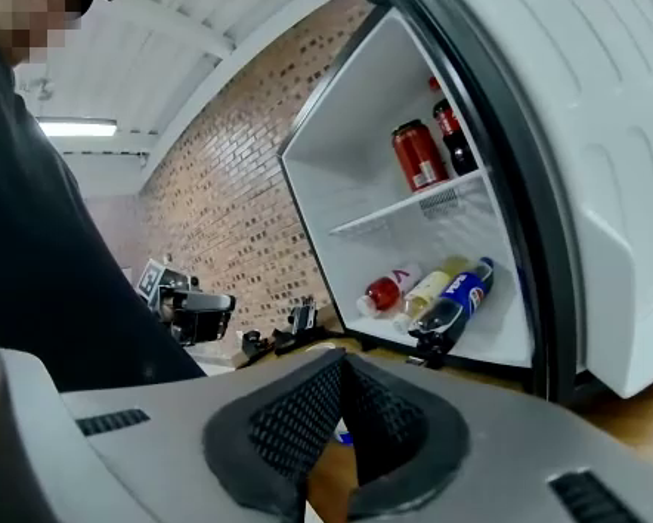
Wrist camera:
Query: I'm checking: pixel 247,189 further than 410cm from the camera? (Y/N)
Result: N.
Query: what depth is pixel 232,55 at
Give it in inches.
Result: It's 60.2in away.
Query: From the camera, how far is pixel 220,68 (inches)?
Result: It's about 63.9in away.
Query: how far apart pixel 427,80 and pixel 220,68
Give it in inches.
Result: ~94.0in
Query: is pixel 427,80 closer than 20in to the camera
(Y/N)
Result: Y.
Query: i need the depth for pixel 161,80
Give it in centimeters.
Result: It's roughly 158.4cm from the lens.
